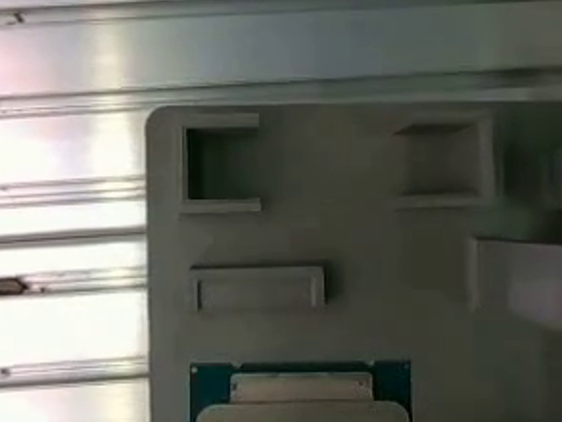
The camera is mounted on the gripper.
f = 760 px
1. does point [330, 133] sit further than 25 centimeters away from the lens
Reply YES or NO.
YES.
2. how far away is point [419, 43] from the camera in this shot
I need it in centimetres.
Approximately 34.6 centimeters.
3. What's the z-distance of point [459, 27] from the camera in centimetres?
Approximately 34.7 centimeters.
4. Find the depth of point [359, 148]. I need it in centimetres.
Approximately 33.7 centimeters.
